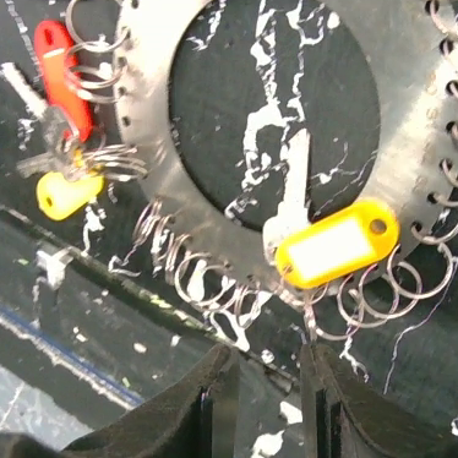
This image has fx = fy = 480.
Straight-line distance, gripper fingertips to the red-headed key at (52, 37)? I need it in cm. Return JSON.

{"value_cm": 16.0}

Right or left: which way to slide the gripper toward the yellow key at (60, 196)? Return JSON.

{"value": "left"}

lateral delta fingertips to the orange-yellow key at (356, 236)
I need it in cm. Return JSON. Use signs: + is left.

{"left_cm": -3.6}

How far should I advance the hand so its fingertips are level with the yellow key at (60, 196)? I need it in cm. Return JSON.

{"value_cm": 10.4}

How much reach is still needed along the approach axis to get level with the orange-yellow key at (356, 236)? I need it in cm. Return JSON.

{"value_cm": 4.0}

